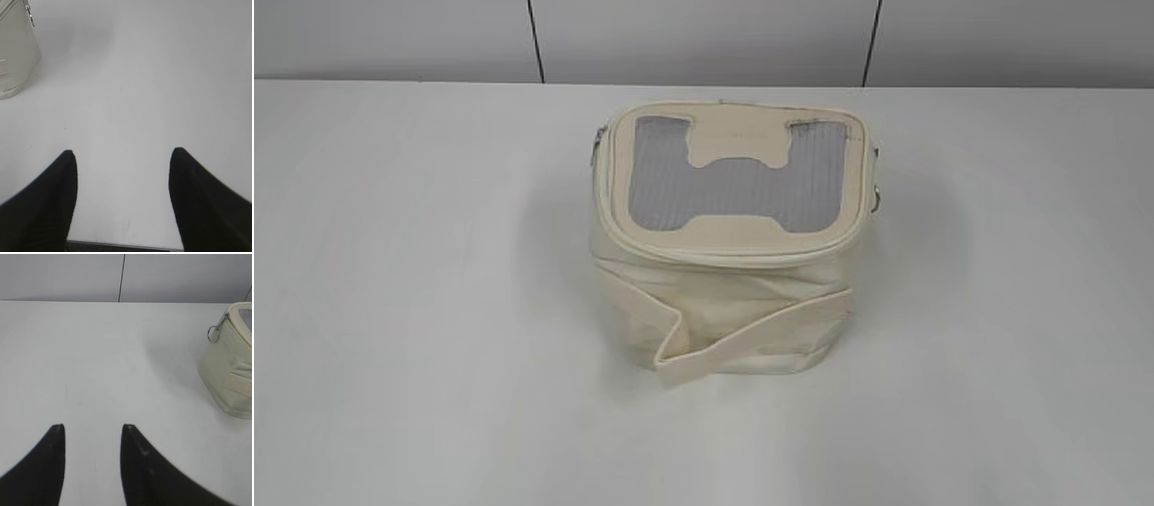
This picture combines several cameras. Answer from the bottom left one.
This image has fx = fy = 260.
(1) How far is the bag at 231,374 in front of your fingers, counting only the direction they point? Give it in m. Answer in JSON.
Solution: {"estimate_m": 0.231}
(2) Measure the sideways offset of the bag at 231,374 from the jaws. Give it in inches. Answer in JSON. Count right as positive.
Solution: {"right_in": 7.5}
